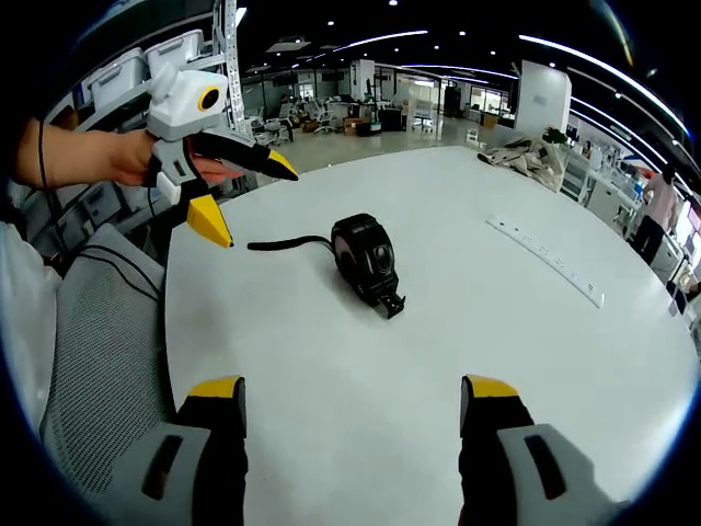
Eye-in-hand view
[request] From the camera's point of view, how much farther is pixel (x=393, y=92) than pixel (x=282, y=364) in millimetres? Roughly is fine. Write numbers in words.
[reply] Four thousand one hundred fifty-nine millimetres.
[request] How far would I have to move to get from pixel (x=397, y=182) to pixel (x=517, y=227) in a straight line in millimetres? Roughly is fine. Write numbers in words.
[reply] Three hundred millimetres.
[request] Depth to pixel (x=447, y=181), please. (in millimetres) Roughly is fine. Write numbers in words.
[reply] Five hundred forty-three millimetres.
